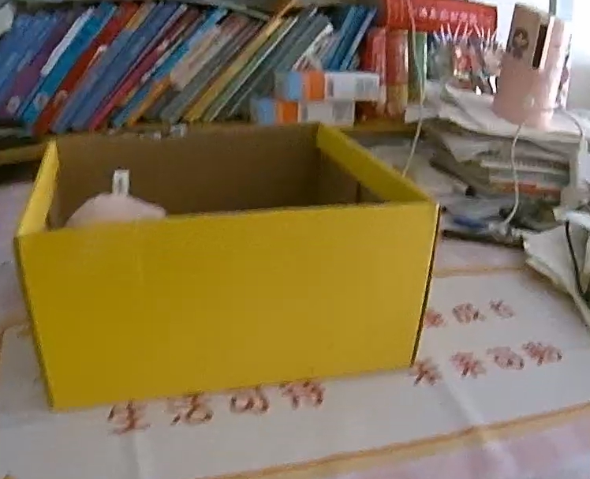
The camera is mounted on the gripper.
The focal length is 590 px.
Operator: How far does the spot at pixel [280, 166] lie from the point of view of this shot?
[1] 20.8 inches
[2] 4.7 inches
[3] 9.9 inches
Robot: [1]
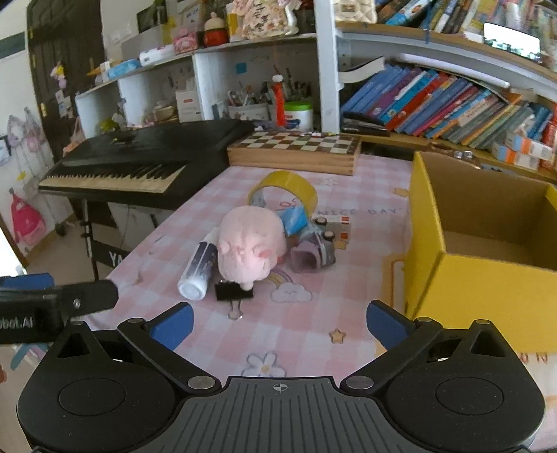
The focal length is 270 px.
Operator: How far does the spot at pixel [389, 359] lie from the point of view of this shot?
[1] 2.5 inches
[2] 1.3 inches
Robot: [1]
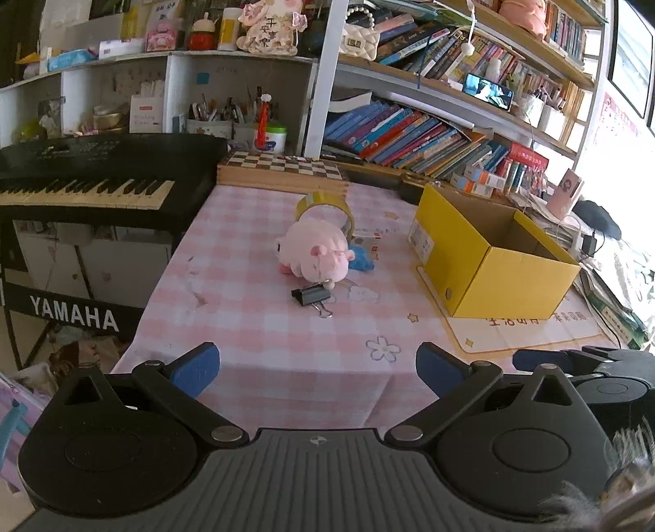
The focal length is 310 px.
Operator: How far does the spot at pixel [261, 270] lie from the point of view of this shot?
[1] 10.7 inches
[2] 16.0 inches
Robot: [2]
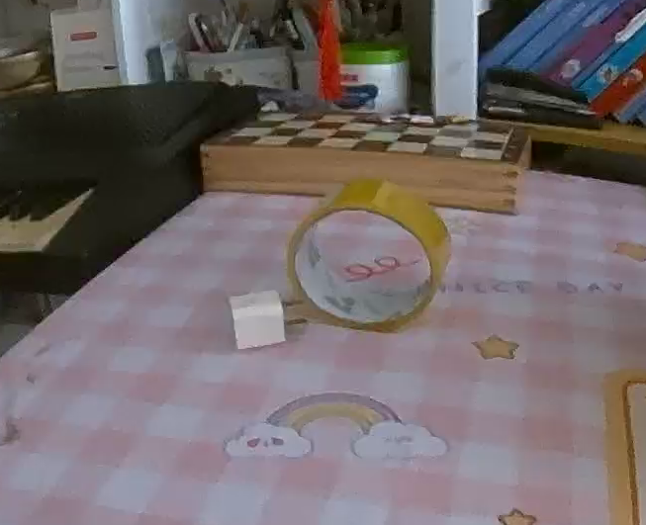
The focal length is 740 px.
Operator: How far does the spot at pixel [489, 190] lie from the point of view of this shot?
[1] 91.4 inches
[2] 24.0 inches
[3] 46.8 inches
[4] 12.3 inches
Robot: [2]
